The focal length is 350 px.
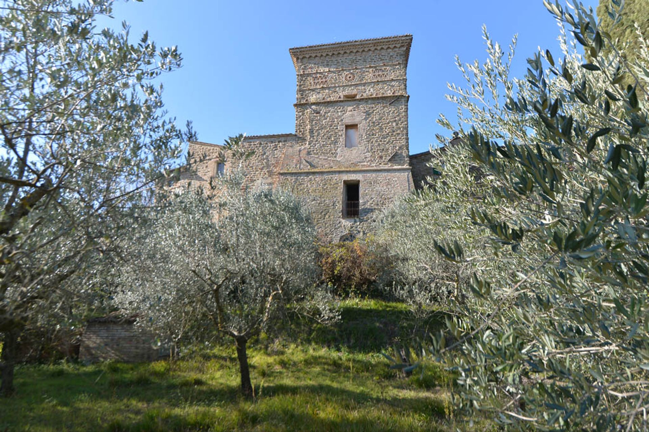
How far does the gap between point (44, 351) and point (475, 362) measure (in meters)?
11.0

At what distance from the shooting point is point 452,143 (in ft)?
48.2

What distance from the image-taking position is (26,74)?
10.0ft

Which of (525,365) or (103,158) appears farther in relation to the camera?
(103,158)

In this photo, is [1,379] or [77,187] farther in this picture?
[1,379]

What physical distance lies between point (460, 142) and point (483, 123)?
0.32 meters

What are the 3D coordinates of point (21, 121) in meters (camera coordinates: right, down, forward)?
(-2.15, -0.67, 2.51)

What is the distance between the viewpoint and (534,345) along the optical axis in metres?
2.02

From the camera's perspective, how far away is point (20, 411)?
579 centimetres

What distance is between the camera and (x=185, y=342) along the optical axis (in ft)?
27.3

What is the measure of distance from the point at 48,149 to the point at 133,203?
961 millimetres

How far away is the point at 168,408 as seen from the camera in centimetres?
609

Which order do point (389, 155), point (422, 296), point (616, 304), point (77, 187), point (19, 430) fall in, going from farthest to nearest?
point (389, 155), point (422, 296), point (19, 430), point (77, 187), point (616, 304)

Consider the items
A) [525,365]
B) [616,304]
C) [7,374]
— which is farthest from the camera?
[7,374]

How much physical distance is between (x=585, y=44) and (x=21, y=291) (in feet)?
14.1

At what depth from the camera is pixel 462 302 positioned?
718cm

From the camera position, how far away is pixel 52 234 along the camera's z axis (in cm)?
331

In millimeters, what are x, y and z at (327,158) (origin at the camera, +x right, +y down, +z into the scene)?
(148, -2971, 18156)

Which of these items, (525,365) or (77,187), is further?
(77,187)

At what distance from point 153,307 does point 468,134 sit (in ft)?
20.5

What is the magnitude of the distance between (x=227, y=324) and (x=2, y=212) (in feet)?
16.4

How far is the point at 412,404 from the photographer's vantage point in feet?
20.6

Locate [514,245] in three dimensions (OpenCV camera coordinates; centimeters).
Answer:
(82, 13, 152)
